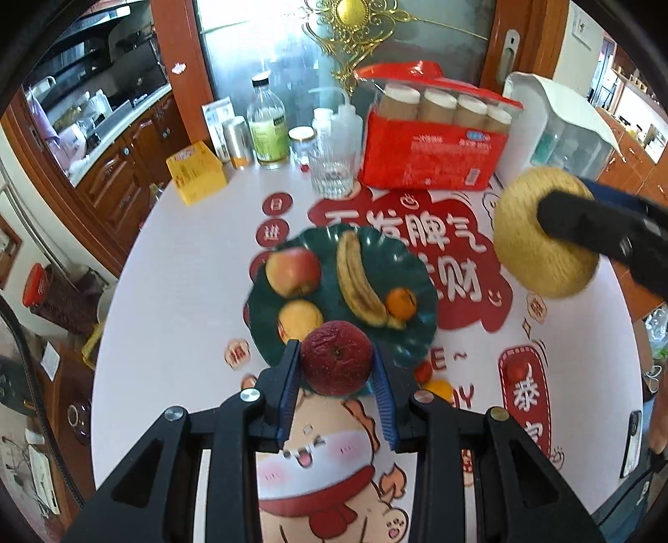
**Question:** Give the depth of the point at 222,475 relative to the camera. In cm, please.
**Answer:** 4.6

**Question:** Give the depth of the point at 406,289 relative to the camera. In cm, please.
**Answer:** 31.0

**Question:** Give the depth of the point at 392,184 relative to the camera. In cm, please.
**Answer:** 43.0

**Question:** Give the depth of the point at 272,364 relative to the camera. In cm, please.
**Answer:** 27.5

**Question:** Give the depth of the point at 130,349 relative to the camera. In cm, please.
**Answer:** 30.1

